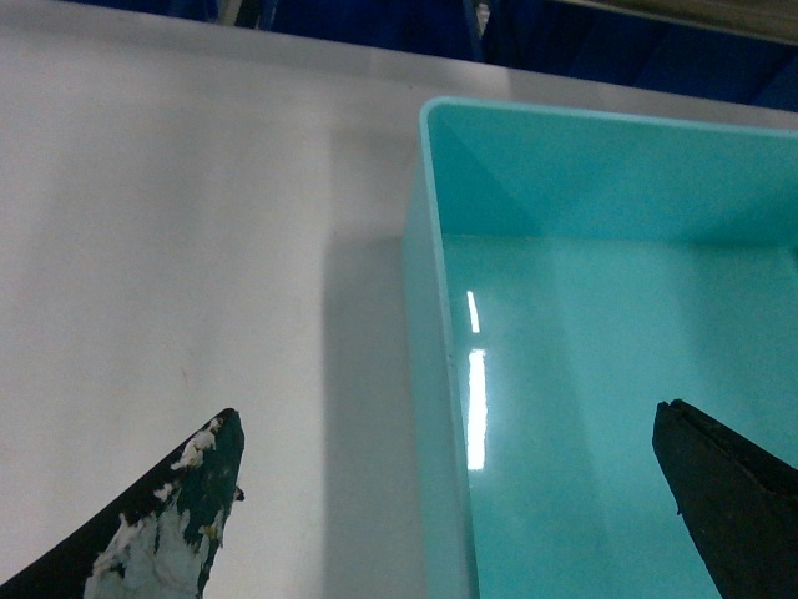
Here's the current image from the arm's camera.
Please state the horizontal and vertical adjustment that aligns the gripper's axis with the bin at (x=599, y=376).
Right by 3.9 in / down by 4.1 in
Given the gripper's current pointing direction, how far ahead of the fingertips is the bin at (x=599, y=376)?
5.8 in
